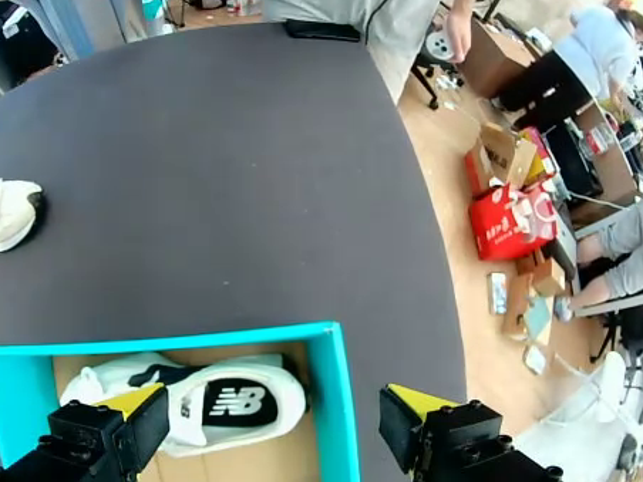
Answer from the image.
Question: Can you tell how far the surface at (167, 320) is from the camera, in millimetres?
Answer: Depth: 326 mm.

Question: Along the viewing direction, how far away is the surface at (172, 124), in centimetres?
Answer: The camera is 41.7 cm from the surface at (172, 124).

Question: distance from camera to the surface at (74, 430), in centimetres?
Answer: Roughly 4.7 cm.

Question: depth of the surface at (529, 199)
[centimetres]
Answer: Roughly 130.4 cm from the viewpoint.

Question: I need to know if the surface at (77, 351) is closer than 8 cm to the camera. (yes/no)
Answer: No

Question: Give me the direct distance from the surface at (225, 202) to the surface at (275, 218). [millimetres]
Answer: Looks like 71 mm.

